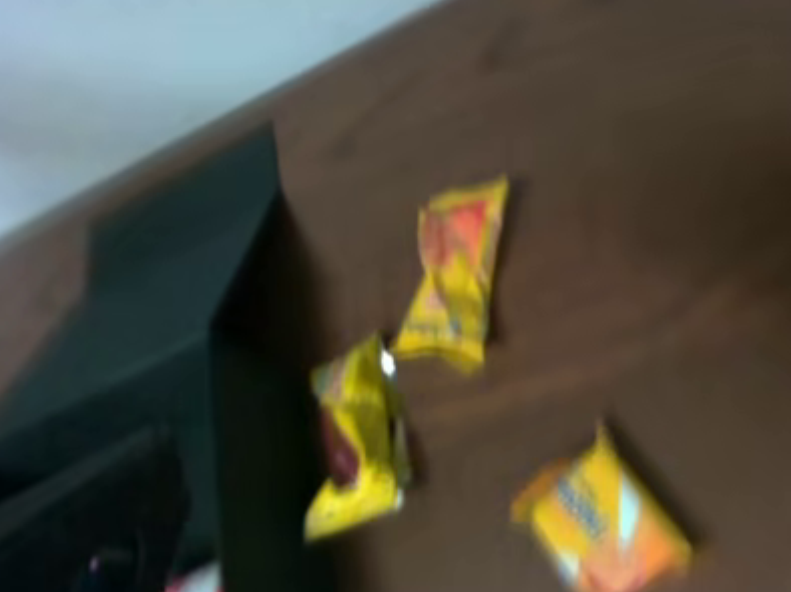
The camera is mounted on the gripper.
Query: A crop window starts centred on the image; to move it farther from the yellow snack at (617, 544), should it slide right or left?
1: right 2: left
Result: 2
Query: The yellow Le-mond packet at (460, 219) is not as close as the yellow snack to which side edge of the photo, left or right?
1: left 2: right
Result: 2
